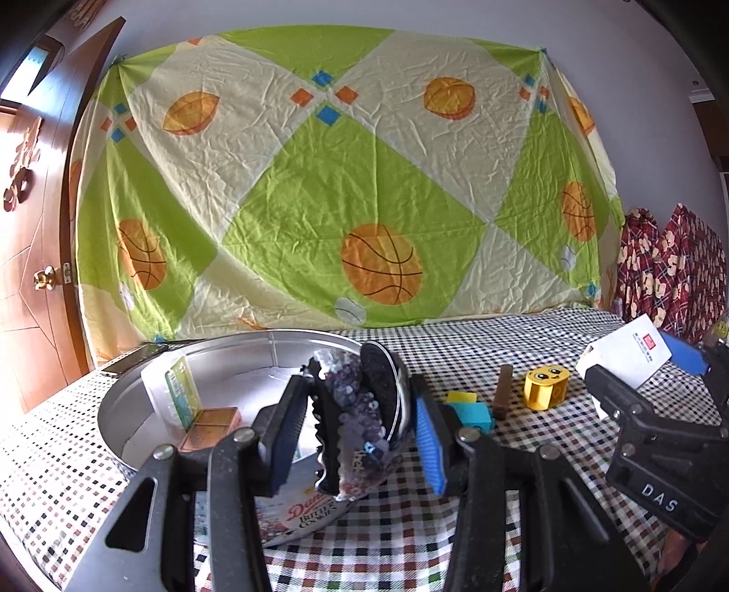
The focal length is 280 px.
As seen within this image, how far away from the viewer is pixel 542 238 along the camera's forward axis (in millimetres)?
531

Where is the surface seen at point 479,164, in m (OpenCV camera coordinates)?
(0.258, -0.310, 0.487)

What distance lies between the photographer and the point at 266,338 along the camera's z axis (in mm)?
354

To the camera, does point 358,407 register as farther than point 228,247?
No

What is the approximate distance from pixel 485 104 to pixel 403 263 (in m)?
0.44

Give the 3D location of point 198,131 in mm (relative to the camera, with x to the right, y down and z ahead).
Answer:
(-323, -370, 415)

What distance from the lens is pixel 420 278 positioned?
532 millimetres

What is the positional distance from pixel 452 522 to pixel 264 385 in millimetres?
263

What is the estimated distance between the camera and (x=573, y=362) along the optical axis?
12.29 inches

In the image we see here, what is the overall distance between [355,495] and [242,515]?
70 millimetres

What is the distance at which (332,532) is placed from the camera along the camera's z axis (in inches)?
5.27

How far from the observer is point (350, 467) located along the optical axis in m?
0.10

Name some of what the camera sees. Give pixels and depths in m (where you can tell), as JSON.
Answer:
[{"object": "round cookie tin", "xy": [136, 387], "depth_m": 0.223}, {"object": "cyan block", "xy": [476, 415], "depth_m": 0.202}, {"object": "brown stick", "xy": [503, 391], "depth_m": 0.248}, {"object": "door", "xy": [32, 227]}, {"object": "white packet", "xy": [175, 396], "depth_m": 0.196}, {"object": "yellow smiley block", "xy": [546, 387], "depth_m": 0.229}]

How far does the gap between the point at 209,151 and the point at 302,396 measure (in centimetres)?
54.9

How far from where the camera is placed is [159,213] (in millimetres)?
451

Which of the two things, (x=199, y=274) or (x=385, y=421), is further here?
(x=199, y=274)

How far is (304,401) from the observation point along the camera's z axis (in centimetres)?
10.6

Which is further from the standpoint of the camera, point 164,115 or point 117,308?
point 117,308
